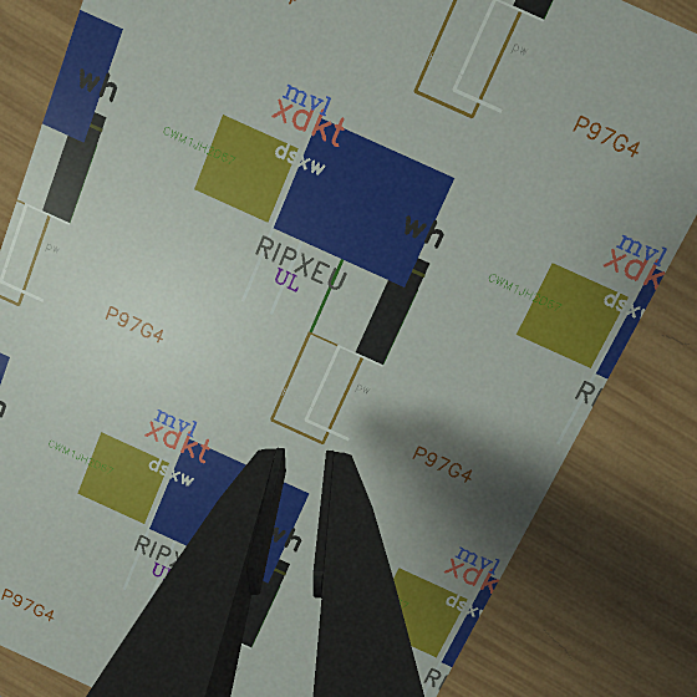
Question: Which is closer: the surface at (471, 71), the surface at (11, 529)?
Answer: The surface at (471, 71).

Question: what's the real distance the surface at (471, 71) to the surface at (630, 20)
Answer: Approx. 5.0 cm.

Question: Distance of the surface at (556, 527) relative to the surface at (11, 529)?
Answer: Approx. 20.2 cm.

